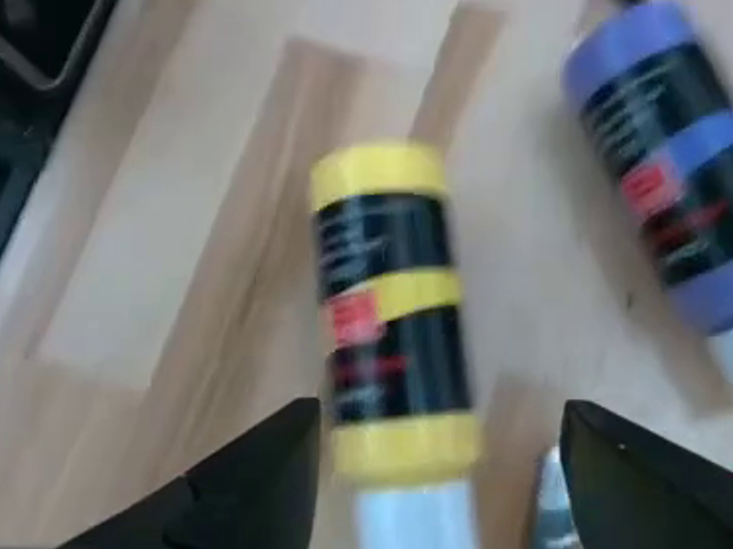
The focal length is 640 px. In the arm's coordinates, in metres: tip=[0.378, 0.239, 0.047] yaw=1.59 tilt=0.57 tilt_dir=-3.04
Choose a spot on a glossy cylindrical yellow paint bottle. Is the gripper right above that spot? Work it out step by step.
Glossy cylindrical yellow paint bottle: pixel (402, 410)
Where the gripper would land: (439, 430)
Error right in the image ≈ -0.008 m
Error up in the image ≈ 0.004 m
Image right, in the arm's axes = (cos(yaw), sin(yaw)) = (cos(1.59), sin(1.59)) = (-0.019, 1.000)
Image up, in the arm's axes = (-sin(yaw), cos(yaw)) = (-1.000, -0.019)
Move = error right × image right + error up × image up = -0.008 × (-0.019, 1.000) + 0.004 × (-1.000, -0.019) = (-0.004, -0.008) m
Target = tip + move = (0.378, 0.239) + (-0.004, -0.008) = (0.374, 0.231) m
Length of the move = √((-0.004)² + (-0.008)²) = 0.009 m
Lined up (within 0.02 m)? 0.009 < 0.02, so yes
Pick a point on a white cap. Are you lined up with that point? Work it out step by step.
White cap: pixel (414, 520)
Where the gripper would land: (439, 430)
Error right in the image ≈ -0.005 m
Error up in the image ≈ -0.019 m
Image right, in the arm's axes = (cos(yaw), sin(yaw)) = (cos(1.59), sin(1.59)) = (-0.019, 1.000)
Image up, in the arm's axes = (-sin(yaw), cos(yaw)) = (-1.000, -0.019)
Move = error right × image right + error up × image up = -0.005 × (-0.019, 1.000) + (-0.019) × (-1.000, -0.019) = (0.019, -0.005) m
Target = tip + move = (0.378, 0.239) + (0.019, -0.005) = (0.397, 0.234) m
Length of the move = √(0.019² + (-0.005)²) = 0.01965 m
Lined up (within 0.02 m)? 0.01965 < 0.02, so yes
